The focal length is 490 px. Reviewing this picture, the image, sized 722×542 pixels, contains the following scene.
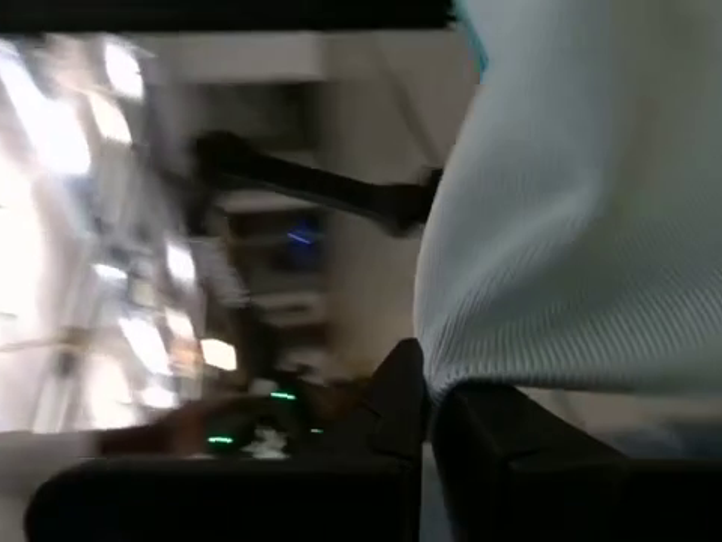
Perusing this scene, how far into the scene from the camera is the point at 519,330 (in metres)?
0.09

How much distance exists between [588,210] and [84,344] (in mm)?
4095

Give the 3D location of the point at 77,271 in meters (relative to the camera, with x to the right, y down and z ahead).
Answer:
(-2.097, 0.007, 3.648)

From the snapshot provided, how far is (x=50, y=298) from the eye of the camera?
135.34 inches

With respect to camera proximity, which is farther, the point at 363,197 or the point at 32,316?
the point at 32,316

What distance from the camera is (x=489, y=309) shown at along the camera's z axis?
0.286 feet

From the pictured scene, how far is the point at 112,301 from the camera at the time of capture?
3.80 metres

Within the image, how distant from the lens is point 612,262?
96 mm

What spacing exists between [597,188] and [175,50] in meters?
4.69

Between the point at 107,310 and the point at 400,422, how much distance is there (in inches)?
165.16

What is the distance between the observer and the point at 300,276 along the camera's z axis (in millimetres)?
4693

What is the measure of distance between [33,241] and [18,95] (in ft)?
3.49

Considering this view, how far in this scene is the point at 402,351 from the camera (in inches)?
3.80

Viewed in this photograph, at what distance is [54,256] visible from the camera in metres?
3.53

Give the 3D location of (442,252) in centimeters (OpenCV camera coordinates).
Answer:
(1.7, -0.4, 10.0)

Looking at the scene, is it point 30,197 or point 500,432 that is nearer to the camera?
point 500,432

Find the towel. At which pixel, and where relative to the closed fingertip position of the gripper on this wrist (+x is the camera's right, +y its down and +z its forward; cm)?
(450, 375), offset (0.2, -0.2, -2.5)

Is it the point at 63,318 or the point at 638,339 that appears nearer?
the point at 638,339
